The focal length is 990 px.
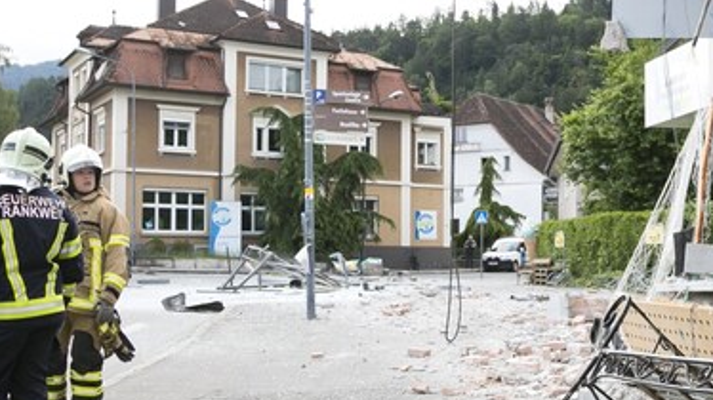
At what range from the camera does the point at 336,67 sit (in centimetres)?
4834

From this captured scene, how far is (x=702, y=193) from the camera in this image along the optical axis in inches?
272

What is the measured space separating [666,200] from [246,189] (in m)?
38.6

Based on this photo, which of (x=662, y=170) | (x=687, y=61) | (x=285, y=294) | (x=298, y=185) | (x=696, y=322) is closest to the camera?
(x=696, y=322)

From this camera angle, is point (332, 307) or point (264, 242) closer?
point (332, 307)

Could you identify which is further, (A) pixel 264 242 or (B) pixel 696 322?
(A) pixel 264 242

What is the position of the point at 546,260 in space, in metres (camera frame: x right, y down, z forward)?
(6.11, 1.94, 31.26)

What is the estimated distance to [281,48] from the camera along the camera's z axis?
153 ft

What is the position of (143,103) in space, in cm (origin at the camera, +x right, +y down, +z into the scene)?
(-905, -416, 4462)

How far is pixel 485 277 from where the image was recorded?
38200mm

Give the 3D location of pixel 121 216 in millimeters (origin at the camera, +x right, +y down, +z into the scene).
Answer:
(-1723, 123, 7671)

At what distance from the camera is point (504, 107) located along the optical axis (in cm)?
6553

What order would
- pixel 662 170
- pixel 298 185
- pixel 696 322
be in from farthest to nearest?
pixel 298 185 > pixel 662 170 > pixel 696 322

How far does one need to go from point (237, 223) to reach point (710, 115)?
27.4 metres

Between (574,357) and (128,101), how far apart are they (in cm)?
3686

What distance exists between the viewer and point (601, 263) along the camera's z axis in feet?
86.4

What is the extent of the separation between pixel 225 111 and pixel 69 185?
38653 millimetres

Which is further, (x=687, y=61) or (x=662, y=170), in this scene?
(x=662, y=170)

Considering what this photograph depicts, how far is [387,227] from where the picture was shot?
47.6 meters

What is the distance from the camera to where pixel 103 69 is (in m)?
46.4

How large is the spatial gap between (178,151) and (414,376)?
36.6 metres

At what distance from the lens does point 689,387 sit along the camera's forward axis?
104 inches

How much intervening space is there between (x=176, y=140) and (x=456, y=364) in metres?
36.4
